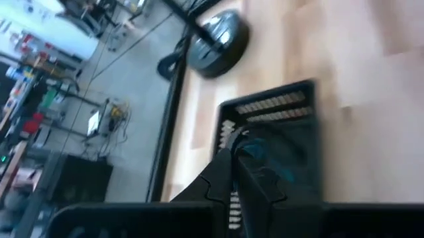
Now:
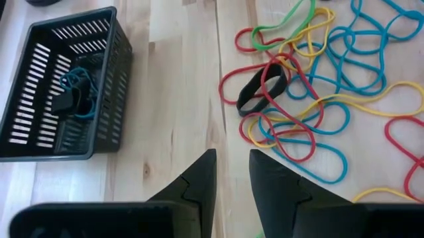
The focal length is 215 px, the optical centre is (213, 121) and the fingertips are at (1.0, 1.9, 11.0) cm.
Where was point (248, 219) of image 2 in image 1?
out of view
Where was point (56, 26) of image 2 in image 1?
[245, 102]
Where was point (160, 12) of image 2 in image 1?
[350, 71]
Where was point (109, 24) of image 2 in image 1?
[305, 95]
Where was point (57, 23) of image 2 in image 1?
[247, 100]
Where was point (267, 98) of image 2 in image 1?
out of view
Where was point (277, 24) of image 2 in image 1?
out of view
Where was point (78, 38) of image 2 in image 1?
[264, 109]
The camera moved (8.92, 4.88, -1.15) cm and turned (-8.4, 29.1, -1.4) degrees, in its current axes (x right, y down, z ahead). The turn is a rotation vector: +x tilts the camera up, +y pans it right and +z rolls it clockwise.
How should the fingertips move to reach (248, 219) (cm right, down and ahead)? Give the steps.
In image 1: out of view, so can't triangulate
Depth ≈ 18.1 cm
Right of the camera ≈ 2.9 cm
Down from the camera ≈ 8.4 cm
Offset = (right, down, depth) − fingertips = (2.9, 8.4, 18.1) − (1.0, 1.9, 11.0) = (1.9, 6.5, 7.1) cm
If I closed now, would that point be between the fingertips? no
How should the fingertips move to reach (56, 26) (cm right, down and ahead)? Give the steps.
In image 1: (245, 102)
Lens distortion: small
Corrected for the turn = (245, 102) rotated by (8.4, -29.1, 1.4) degrees = (132, 66)
Parallax in x = 132 − 56 = 76 px
Pixels from centre = 132 − 213 = -81 px
Depth = (focal length × move right − pixels from centre × move ahead) / parallax = (215 × 8.92 − (-81) × (-1.15)) / 76 = (1917.8 − 93.15) / 76 = 1824.65 / 76 = 24.0 cm
Right of the camera ≈ -17.8 cm
Down from the camera ≈ -10.7 cm
Offset = (right, down, depth) − fingertips = (-17.8, -10.7, 24.0) − (1.0, 1.9, 11.0) = (-18.8, -12.6, 13.0) cm
If I closed now, would that point be between the fingertips? no
